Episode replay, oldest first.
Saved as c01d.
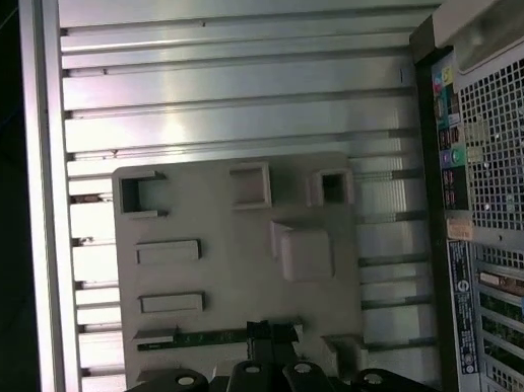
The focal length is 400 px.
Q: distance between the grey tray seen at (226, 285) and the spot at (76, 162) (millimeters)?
Approx. 179 mm.

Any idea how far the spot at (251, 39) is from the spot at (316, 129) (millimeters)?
Approx. 107 mm.

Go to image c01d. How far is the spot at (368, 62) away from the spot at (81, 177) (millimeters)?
Approx. 292 mm.

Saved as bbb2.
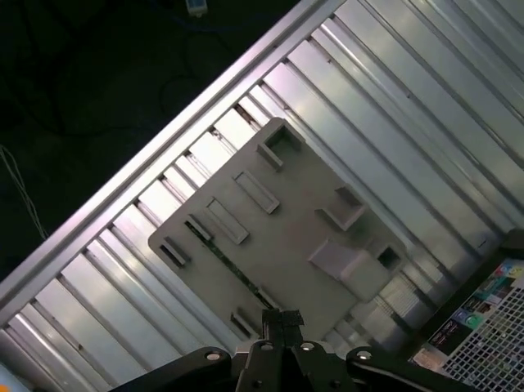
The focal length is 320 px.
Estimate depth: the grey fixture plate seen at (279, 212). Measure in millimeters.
Approx. 364 mm.

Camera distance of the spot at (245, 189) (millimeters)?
Approx. 356 mm.

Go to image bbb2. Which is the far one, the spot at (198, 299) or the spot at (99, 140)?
The spot at (99, 140).

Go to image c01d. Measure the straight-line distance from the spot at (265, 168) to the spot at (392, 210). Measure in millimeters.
Approx. 135 mm.

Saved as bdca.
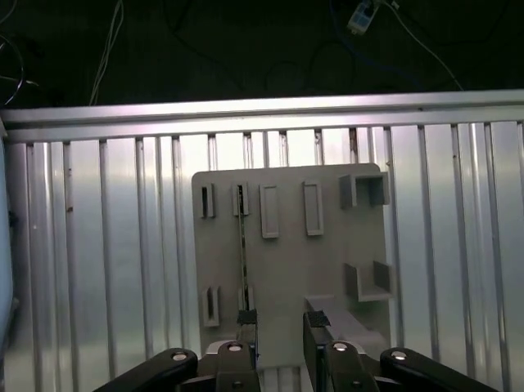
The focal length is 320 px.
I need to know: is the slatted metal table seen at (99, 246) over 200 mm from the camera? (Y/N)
Y.

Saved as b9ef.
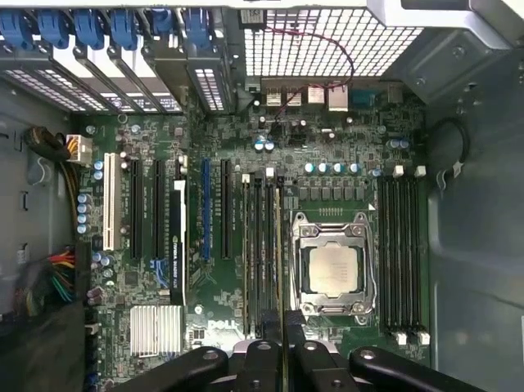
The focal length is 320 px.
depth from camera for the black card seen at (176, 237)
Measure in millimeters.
Approx. 227 mm.

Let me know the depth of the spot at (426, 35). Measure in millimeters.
Approx. 201 mm.

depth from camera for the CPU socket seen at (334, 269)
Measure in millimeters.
Approx. 290 mm.

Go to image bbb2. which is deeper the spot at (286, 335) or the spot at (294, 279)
The spot at (294, 279).

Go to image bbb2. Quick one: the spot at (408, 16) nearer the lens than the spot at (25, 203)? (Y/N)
Y.

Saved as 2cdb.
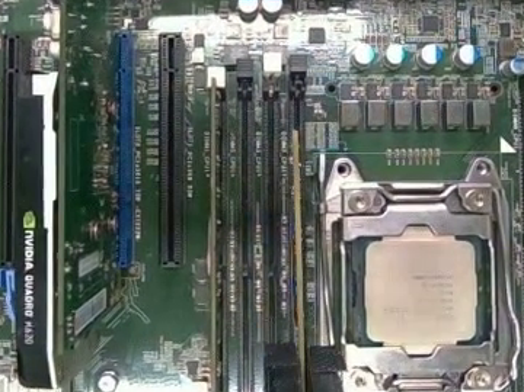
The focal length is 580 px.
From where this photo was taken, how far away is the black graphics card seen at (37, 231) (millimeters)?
Approx. 160 mm.

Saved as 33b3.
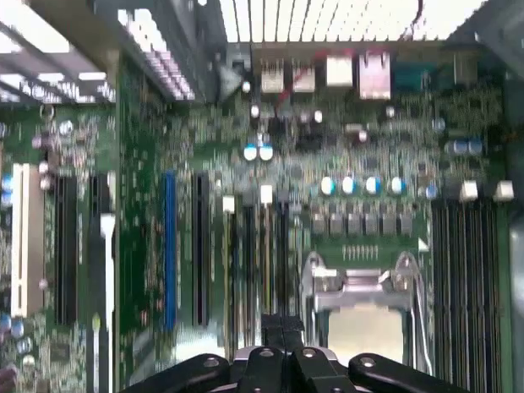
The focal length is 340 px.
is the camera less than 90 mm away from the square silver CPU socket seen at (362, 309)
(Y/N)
N.

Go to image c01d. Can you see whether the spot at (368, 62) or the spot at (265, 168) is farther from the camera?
The spot at (368, 62).

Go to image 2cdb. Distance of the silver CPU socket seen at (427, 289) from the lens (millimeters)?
Approx. 225 mm.

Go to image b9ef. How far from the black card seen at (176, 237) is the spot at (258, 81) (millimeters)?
Approx. 145 mm.

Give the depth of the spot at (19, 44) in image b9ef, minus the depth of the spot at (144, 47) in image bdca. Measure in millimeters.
-1017 mm.

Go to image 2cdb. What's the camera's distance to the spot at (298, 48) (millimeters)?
Approx. 228 mm.

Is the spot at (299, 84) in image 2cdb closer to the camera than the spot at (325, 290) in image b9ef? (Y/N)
Y.

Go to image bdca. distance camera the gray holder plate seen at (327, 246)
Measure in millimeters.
Approx. 352 mm.

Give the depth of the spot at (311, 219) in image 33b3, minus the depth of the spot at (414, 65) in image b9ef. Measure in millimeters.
-33 mm.

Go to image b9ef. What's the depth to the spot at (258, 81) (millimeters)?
Approx. 270 mm.

